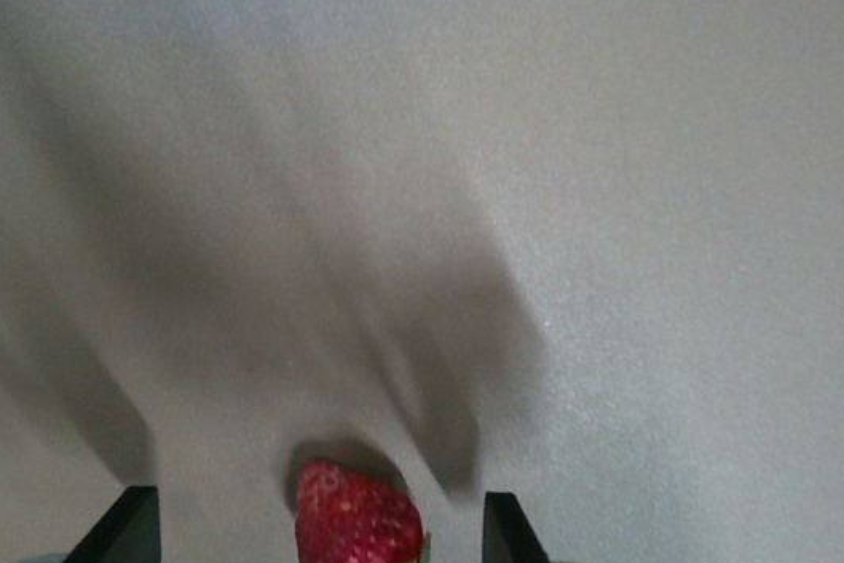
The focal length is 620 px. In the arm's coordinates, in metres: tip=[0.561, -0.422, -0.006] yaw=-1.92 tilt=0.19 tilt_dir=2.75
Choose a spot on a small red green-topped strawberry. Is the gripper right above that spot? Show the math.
Small red green-topped strawberry: pixel (361, 539)
Going straight down, the gripper lands at: (322, 532)
Gap right in the image ≈ 0.010 m
Gap up in the image ≈ 0.012 m
Image right, in the arm's axes = (cos(yaw), sin(yaw)) = (cos(-1.92), sin(-1.92)) = (-0.342, -0.940)
Image up, in the arm's axes = (-sin(yaw), cos(yaw)) = (0.940, -0.342)
Move = gap right × image right + gap up × image up = 0.010 × (-0.342, -0.940) + 0.012 × (0.940, -0.342) = (0.008, -0.014) m
New position = tip + move = (0.561, -0.422) + (0.008, -0.014) = (0.569, -0.436) m
Length of the move = √(0.008² + (-0.014)²) = 0.016 m
Lined up (within 0.02 m)? 0.016 < 0.02, so yes
